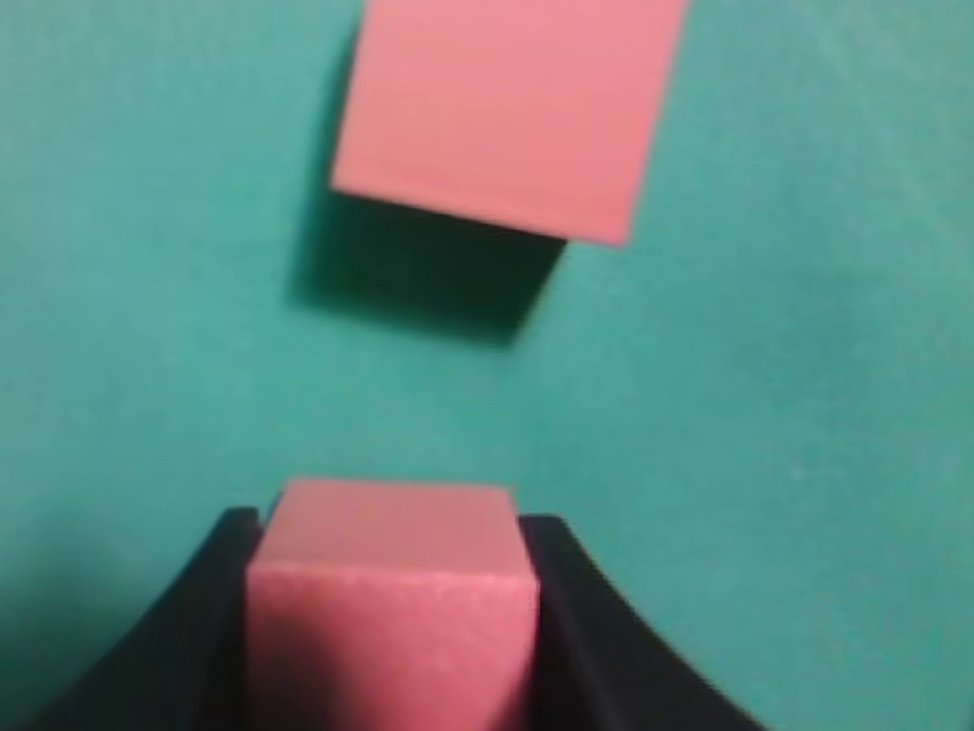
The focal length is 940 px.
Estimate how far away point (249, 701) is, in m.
0.087
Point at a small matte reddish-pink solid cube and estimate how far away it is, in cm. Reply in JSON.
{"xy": [392, 608], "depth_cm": 8.7}
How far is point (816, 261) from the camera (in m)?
0.124
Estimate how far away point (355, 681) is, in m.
0.088
